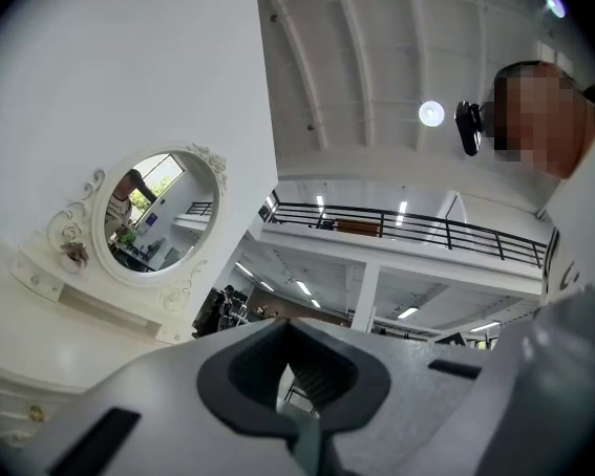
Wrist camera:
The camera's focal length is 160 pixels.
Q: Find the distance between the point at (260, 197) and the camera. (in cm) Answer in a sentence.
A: The point at (260, 197) is at a depth of 110.9 centimetres.
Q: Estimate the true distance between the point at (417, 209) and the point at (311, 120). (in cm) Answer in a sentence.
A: The straight-line distance between the point at (417, 209) and the point at (311, 120) is 441.8 centimetres.
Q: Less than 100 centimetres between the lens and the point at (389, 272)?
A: No
